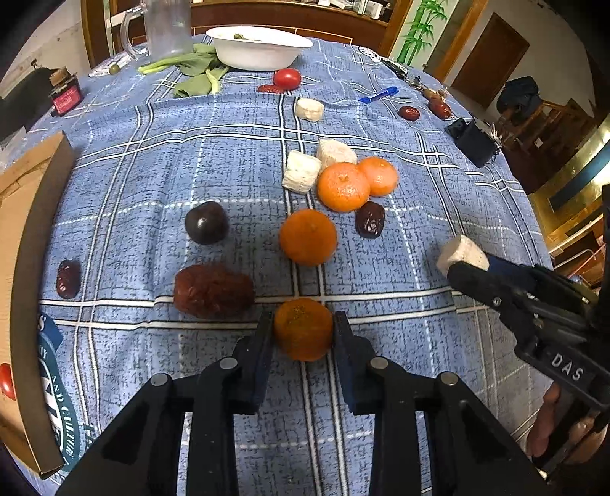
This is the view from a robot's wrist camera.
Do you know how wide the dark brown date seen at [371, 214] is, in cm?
2.0 cm
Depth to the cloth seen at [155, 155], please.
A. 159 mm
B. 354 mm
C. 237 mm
A
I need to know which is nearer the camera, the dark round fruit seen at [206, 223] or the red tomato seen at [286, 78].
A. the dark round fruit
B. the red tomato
A
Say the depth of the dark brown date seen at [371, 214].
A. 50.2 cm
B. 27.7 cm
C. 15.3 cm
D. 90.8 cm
C
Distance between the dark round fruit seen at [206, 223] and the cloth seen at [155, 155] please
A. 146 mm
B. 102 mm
B
